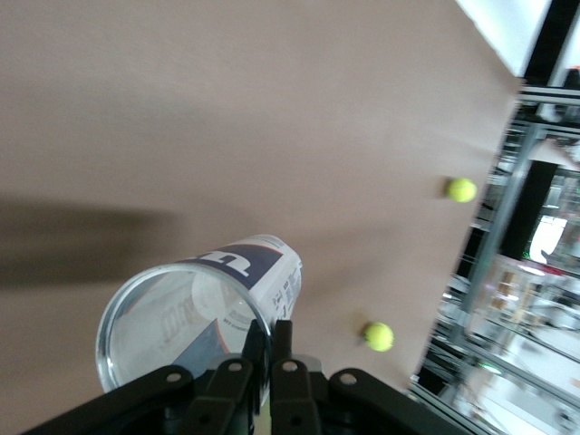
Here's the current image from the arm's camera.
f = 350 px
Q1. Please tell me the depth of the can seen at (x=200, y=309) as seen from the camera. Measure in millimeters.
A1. Depth: 217 mm.

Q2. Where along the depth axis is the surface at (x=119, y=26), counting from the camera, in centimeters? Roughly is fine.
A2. About 28 cm from the camera.

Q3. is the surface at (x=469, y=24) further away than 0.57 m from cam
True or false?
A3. true

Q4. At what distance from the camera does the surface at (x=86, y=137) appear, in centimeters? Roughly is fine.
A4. Its depth is about 29 cm.

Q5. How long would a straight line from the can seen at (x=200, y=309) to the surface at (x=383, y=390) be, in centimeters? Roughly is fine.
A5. About 14 cm.

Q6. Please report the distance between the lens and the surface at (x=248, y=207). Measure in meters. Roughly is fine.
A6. It's about 0.46 m away.

